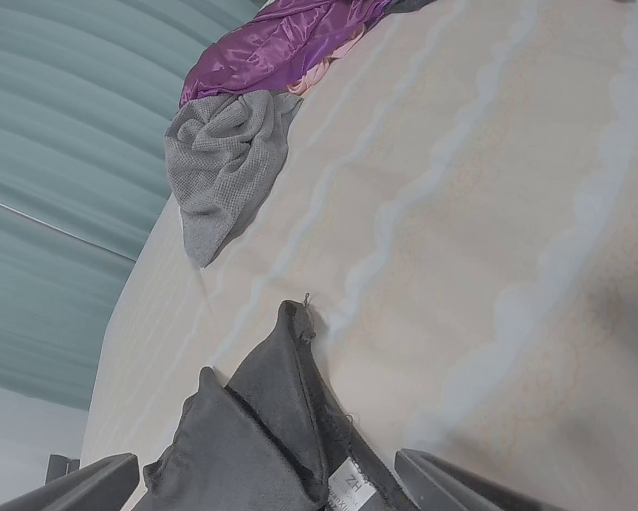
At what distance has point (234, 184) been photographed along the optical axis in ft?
0.89

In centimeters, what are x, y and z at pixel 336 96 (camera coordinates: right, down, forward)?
(2.2, -16.5, 28.8)

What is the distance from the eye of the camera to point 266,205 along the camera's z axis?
0.28 meters

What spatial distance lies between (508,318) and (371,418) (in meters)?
0.07

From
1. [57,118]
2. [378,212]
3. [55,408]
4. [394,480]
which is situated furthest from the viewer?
[55,408]

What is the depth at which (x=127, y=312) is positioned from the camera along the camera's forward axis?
26.82 inches

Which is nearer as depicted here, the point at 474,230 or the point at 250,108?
the point at 474,230

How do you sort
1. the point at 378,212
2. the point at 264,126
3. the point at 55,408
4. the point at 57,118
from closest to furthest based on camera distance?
the point at 378,212
the point at 264,126
the point at 57,118
the point at 55,408

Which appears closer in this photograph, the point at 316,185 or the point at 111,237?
the point at 316,185

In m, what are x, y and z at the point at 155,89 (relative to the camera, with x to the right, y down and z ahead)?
(-0.738, -0.849, 1.166)

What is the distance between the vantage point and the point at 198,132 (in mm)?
298

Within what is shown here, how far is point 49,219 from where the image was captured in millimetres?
1119

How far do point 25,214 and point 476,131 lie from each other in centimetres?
187.4

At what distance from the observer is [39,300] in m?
1.23

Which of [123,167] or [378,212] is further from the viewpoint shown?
[123,167]

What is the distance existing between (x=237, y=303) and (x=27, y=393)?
2.77m

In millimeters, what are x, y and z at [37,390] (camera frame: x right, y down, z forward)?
(-2296, 1015, 1407)

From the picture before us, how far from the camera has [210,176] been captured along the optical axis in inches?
12.06

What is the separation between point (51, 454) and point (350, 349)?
105.96 inches

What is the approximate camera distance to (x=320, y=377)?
13.6 centimetres

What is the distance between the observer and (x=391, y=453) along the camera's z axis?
0.309 feet

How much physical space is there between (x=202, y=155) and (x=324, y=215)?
0.18m

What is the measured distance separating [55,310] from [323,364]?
2066mm
